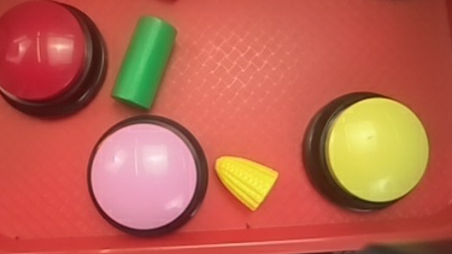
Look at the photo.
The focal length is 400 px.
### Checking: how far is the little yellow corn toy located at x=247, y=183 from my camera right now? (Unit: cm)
It's roughly 29.5 centimetres from the lens.

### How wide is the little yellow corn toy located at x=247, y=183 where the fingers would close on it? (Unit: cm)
It's about 2.8 centimetres across.

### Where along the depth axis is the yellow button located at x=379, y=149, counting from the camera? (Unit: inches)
That's 11.0 inches.

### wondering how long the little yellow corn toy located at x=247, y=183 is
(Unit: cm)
Roughly 4.6 centimetres.

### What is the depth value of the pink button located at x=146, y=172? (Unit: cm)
Looks like 27.2 centimetres.

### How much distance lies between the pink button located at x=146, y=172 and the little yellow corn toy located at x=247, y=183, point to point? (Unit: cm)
~7.6 centimetres

